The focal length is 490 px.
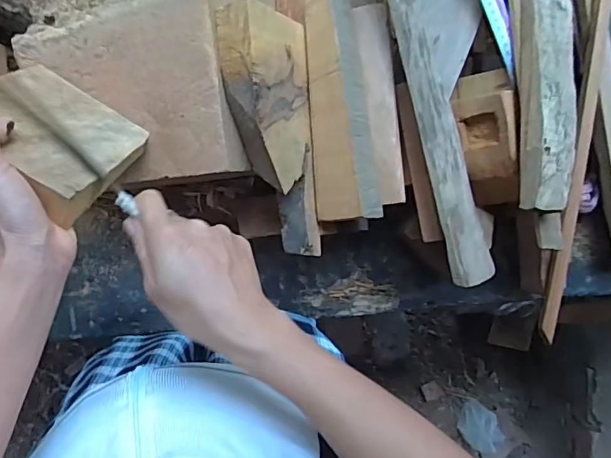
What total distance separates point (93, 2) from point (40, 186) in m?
0.218

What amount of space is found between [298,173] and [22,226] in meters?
0.276

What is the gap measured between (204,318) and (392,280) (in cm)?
41.2

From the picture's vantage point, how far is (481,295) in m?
0.703

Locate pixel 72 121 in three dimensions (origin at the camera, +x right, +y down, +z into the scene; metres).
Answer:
(-0.192, -0.088, 0.397)

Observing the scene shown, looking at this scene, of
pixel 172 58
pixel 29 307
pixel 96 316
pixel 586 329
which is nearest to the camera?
pixel 29 307

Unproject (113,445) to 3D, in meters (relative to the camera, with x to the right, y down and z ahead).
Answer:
(-0.135, 0.152, 0.331)

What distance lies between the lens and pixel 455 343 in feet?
4.568

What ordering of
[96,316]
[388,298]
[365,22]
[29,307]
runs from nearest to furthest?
[29,307] < [365,22] < [96,316] < [388,298]

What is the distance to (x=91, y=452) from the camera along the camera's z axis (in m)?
0.330

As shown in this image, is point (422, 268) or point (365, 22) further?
point (422, 268)

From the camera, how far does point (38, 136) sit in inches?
14.26

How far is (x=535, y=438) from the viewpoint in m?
1.447

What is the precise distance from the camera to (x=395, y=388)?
1345mm

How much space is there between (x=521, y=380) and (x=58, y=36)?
142.1 cm

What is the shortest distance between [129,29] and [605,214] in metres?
0.627

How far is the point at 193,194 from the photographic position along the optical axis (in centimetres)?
63.1

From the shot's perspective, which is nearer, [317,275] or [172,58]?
[172,58]

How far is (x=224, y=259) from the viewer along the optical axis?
1.137ft

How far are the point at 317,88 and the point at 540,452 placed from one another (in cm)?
138.0

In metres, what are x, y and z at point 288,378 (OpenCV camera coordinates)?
(-0.012, 0.099, 0.321)

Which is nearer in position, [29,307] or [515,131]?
[29,307]

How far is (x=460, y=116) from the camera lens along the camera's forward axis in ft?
1.964
